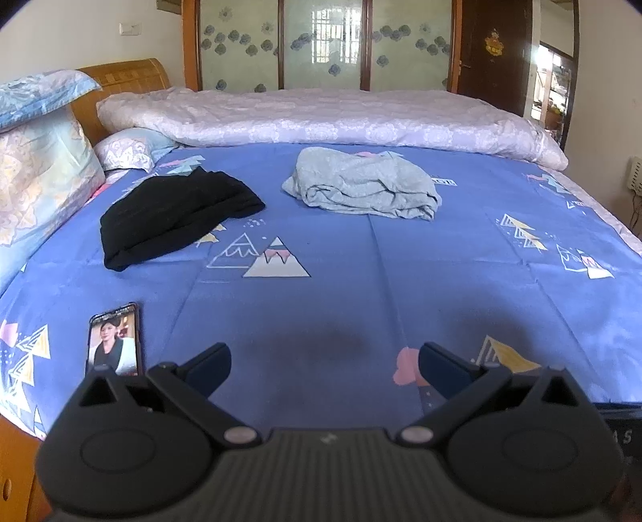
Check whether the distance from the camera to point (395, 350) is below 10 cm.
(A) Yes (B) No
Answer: B
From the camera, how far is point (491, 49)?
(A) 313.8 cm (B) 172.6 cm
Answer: B
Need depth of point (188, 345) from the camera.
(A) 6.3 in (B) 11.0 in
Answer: B
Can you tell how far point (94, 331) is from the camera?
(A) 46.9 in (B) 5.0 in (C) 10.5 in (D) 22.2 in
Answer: C
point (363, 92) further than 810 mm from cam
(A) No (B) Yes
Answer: B
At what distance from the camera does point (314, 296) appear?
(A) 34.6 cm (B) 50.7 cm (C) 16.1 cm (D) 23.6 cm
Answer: A
